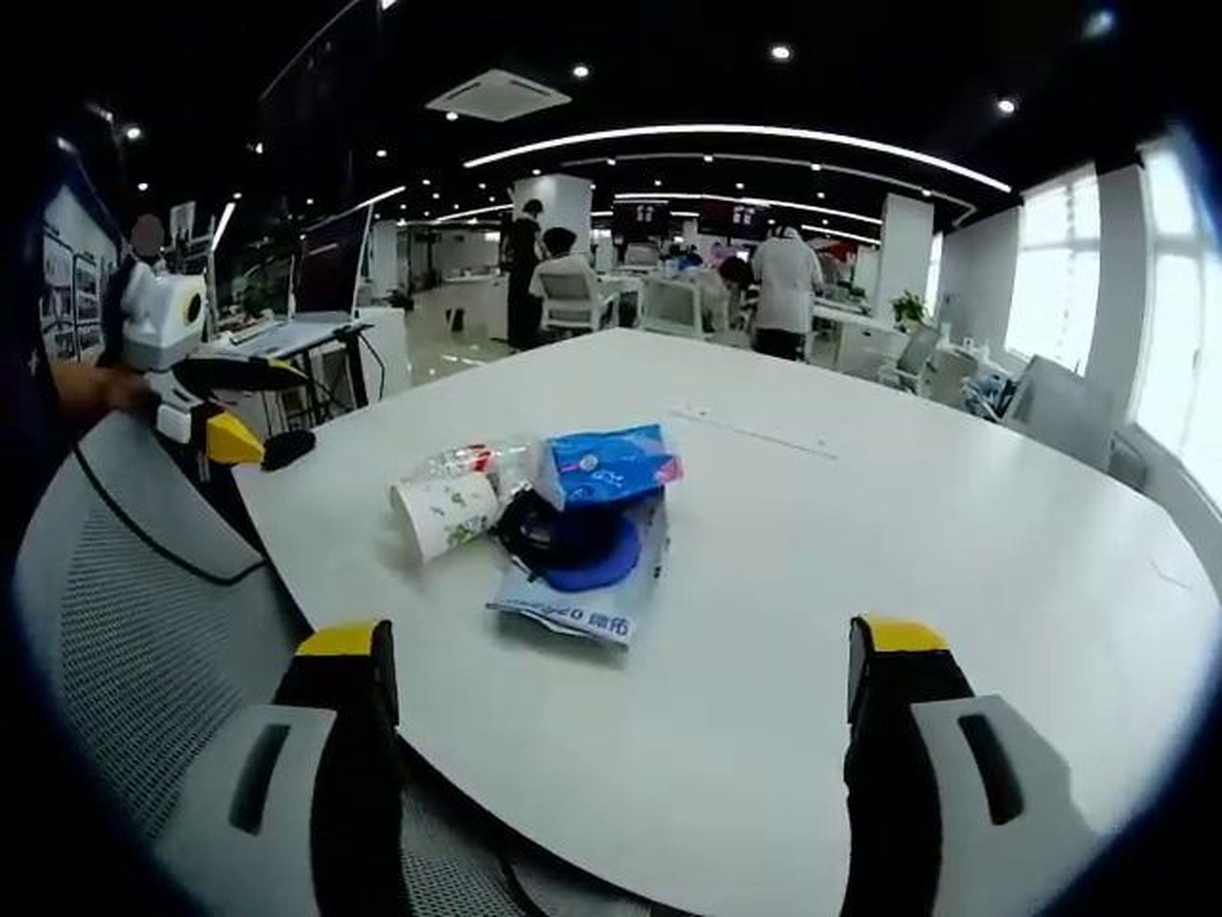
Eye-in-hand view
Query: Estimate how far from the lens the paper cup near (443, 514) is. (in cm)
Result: 29.4cm
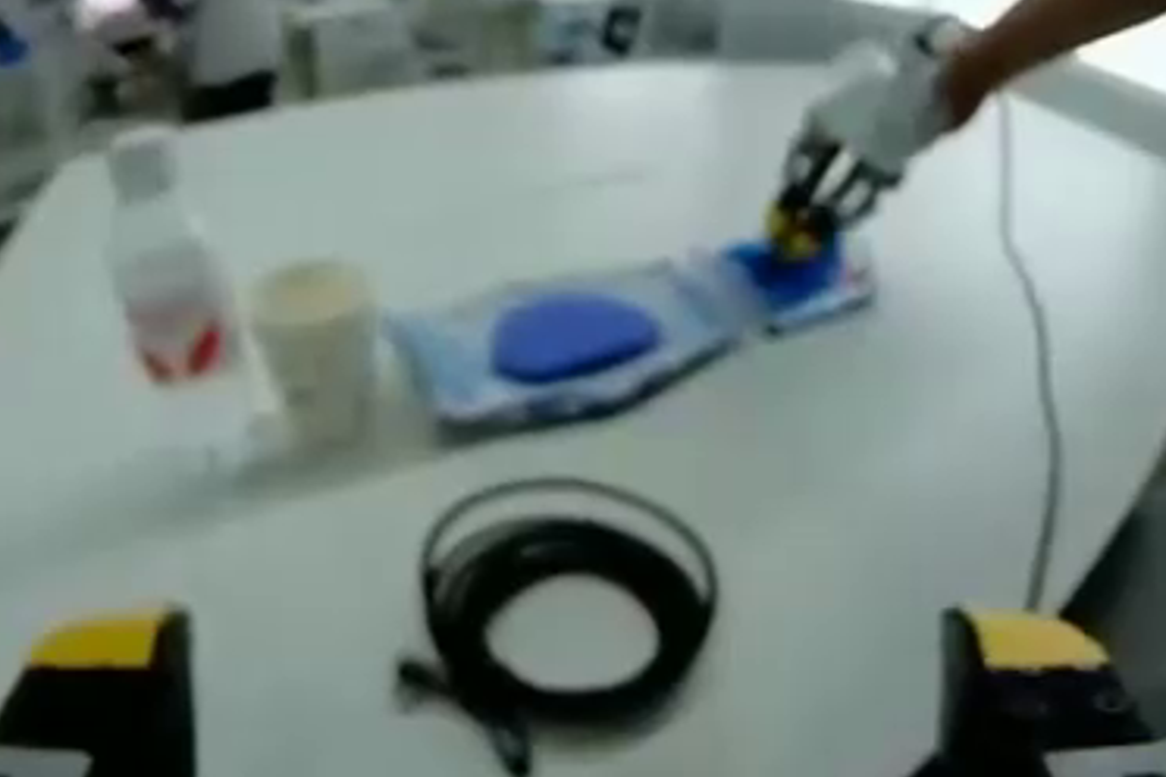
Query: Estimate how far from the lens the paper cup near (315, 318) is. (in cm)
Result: 29.9cm
